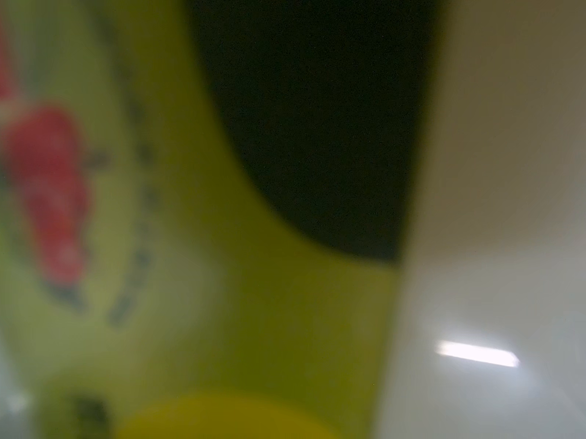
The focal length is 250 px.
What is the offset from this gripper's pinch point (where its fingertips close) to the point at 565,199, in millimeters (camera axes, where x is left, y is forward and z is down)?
(-105, 1, -57)

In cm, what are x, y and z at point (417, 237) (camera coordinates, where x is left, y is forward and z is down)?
(-5.2, 10.5, 0.7)

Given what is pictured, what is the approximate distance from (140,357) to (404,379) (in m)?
0.146

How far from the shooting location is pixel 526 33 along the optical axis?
8.3 cm

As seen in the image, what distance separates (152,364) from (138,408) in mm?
12

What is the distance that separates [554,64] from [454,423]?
109 millimetres

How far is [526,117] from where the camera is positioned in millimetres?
90

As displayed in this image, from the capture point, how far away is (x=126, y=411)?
69mm

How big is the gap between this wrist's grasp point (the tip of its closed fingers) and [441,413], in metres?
0.052

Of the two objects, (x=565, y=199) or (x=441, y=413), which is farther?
(x=565, y=199)

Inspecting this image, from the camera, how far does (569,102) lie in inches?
3.44

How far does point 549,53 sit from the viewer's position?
0.084 meters

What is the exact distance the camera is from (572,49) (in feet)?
0.273

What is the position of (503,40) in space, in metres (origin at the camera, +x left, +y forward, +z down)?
(-0.069, 0.084, -0.055)

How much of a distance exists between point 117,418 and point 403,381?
12.1cm

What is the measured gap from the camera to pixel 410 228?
0.104m

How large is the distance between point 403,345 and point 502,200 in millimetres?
72

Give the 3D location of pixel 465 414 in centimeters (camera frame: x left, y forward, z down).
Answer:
(-4.5, 6.6, 4.7)

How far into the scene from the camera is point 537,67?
8.6 cm

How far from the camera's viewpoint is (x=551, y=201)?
9.6cm
